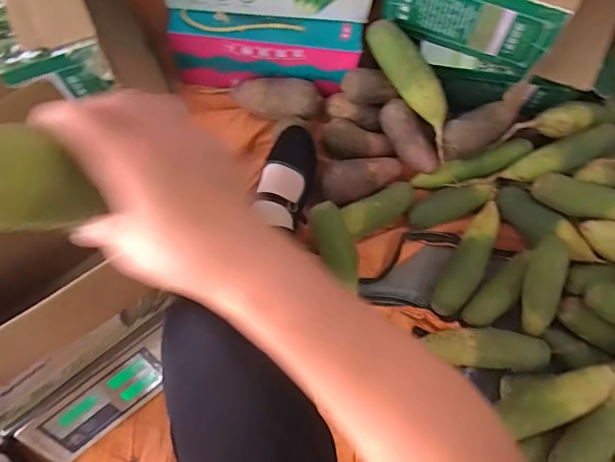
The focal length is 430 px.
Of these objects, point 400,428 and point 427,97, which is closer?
point 400,428

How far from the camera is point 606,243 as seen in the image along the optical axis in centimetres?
68.6

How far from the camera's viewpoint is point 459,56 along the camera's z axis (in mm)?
755

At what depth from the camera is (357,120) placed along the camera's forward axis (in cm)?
82.2

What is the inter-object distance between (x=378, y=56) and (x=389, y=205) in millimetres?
255

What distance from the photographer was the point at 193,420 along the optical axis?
33.1 centimetres

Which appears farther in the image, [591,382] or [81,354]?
[591,382]

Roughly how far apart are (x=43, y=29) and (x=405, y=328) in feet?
2.242

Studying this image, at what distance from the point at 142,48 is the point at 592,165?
822 mm

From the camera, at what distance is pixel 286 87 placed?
0.785m

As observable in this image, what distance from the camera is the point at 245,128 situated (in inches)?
32.25

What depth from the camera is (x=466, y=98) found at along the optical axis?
2.662 ft

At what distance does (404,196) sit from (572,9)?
0.353m

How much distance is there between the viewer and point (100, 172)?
0.206 m

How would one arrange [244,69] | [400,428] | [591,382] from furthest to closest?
[244,69] → [591,382] → [400,428]

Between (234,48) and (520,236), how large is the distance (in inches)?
23.76

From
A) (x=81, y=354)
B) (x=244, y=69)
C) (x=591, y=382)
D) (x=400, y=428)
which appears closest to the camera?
(x=400, y=428)

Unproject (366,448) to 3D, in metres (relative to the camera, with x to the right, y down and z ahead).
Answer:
(0.030, 0.112, 0.224)

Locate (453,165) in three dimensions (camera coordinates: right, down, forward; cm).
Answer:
(26.0, -11.7, 77.6)

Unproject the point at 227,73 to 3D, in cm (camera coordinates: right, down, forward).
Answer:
(-15.4, -30.0, 81.6)

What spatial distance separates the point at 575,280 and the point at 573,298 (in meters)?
0.029

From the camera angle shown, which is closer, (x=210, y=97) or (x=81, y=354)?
(x=81, y=354)

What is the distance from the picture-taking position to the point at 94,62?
574mm
